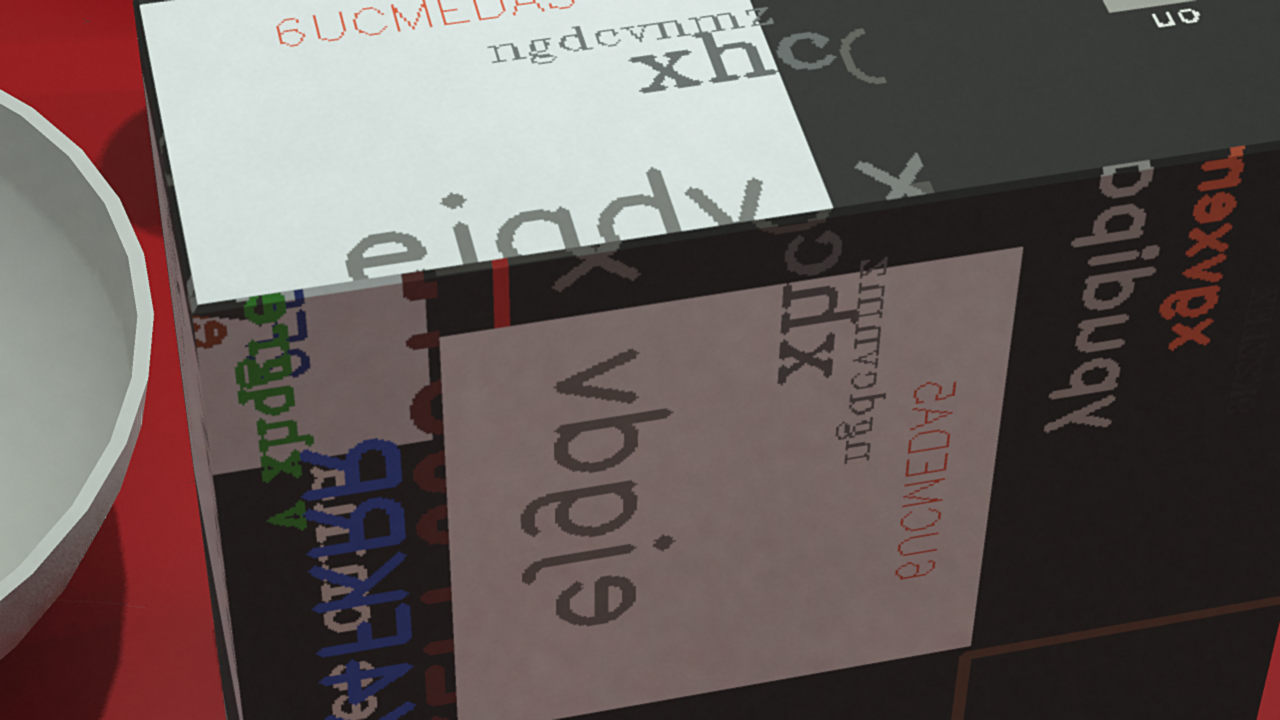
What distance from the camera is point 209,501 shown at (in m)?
0.435

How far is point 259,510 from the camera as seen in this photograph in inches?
16.18

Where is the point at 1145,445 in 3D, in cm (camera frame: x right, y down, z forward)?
(6.9, 1.2, 44.3)

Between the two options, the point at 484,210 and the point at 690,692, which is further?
the point at 690,692

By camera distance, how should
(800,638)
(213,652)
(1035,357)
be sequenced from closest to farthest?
(1035,357) < (800,638) < (213,652)

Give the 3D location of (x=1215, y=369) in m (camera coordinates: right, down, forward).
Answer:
(0.078, 0.001, 0.435)

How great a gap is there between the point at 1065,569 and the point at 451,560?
0.091m

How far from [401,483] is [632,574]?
40 millimetres

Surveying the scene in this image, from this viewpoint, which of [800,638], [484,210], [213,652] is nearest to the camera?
[484,210]

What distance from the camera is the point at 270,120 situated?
408 millimetres

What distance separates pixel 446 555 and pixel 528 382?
3.2 cm

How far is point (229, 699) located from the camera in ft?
1.618

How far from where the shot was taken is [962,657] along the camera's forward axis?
467 millimetres

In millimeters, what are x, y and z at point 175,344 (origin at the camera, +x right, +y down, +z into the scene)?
(-97, -3, 675)

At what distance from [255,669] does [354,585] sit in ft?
0.065

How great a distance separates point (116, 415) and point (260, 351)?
219 millimetres

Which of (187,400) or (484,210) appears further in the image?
(187,400)

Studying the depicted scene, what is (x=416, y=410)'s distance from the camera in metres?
0.405

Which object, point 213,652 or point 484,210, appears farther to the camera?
point 213,652

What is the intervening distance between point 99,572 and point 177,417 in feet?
0.142

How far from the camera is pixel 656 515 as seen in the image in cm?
42.9

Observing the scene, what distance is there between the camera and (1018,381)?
16.82 inches

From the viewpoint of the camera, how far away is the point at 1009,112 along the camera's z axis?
410 millimetres
